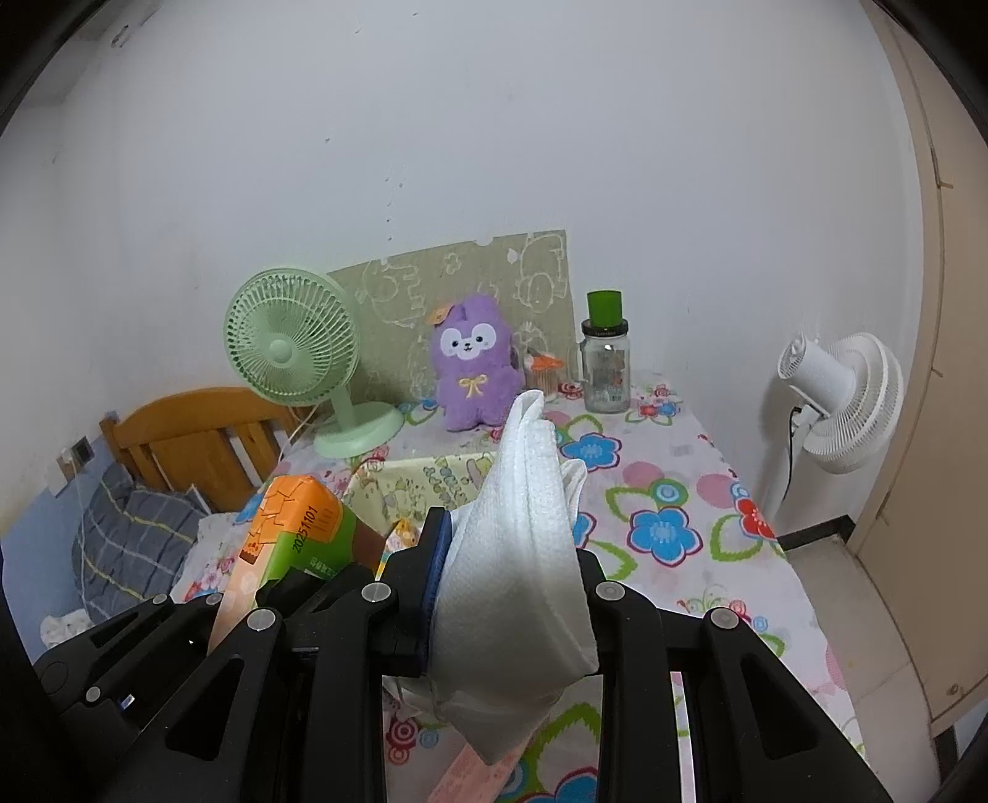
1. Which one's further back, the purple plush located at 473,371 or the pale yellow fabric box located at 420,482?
the purple plush
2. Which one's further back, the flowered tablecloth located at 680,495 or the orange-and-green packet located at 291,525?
the flowered tablecloth
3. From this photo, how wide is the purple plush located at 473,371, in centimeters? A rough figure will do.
13 centimeters
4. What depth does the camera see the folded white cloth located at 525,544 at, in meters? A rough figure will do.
0.07 meters
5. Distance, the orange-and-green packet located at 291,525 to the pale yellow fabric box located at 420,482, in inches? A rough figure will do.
11 inches
